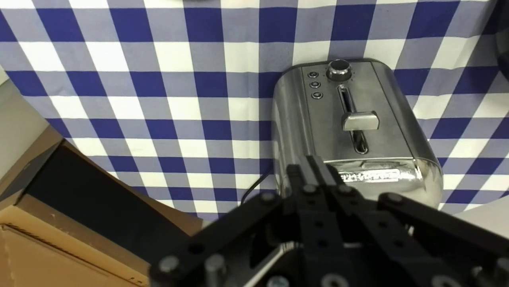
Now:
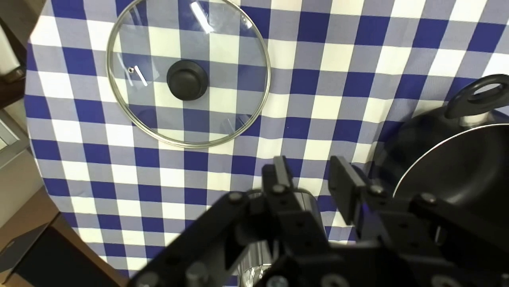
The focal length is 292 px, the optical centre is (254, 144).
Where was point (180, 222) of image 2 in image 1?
[195, 124]
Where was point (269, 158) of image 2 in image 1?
[316, 8]
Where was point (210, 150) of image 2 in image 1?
[223, 3]
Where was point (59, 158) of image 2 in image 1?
[13, 37]
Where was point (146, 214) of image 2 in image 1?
[150, 115]
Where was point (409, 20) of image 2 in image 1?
out of view
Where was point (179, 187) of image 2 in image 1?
[186, 71]
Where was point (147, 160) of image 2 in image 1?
[133, 29]
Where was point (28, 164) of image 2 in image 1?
hidden
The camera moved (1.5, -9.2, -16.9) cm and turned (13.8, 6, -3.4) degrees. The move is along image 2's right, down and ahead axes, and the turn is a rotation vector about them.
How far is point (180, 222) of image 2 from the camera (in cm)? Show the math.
Match in image 1: (195, 124)
Lens distortion: small
Without the rotation = (195, 124) rotated by (-13.8, -6, 3.4) degrees = (161, 191)
Disparity in y = 191 − 222 = -31 px
Pixels from centre = 191 − 144 = 47 px
Depth = (focal length × move down − pixels from centre × move ahead) ÷ disparity = (292 × (-9.2) − 47 × (-16.9)) ÷ (-31) = (-2686.4 − (-794.3)) ÷ (-31) = -1892.1 ÷ (-31) = 61.0 cm
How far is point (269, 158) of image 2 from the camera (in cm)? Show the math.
Match in image 1: (316, 8)
Lens distortion: small
Without the rotation = (316, 8) rotated by (-13.8, -6, 3.4) degrees = (286, 90)
Disparity in y = 90 − 158 = -68 px
Pixels from centre = 90 − 144 = -54 px
Depth = (focal length × move down − pixels from centre × move ahead) ÷ disparity = (292 × (-9.2) − (-54) × (-16.9)) ÷ (-68) = (-2686.4 − 912.6) ÷ (-68) = -3599 ÷ (-68) = 52.9 cm
